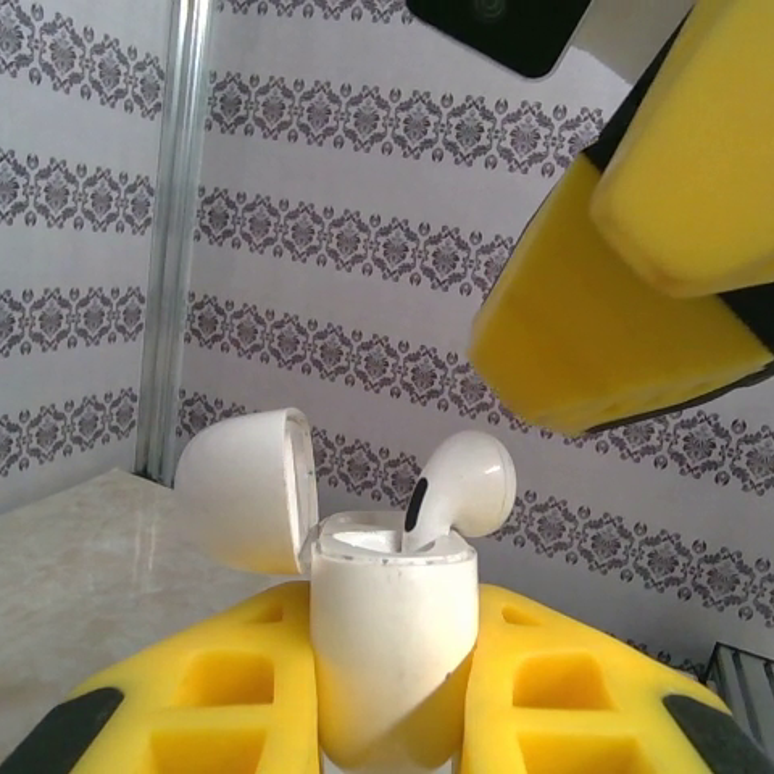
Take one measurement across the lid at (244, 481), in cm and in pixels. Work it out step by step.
True size: about 1.9 cm
Edges: (239, 416), (253, 572)
Size in pixels = sqrt((253 - 239)^2 + (572 - 416)^2) = 157 px
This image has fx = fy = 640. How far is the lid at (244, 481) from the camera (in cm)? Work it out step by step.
Depth = focal length * true size / size in pixels = 640 * 1.9 / 157 = 7.7 cm
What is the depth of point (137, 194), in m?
0.760
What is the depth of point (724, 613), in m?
0.653
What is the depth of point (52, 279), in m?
0.680
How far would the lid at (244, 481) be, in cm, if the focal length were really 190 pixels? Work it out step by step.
Depth = focal length * true size / size in pixels = 190 * 1.9 / 157 = 2.3 cm
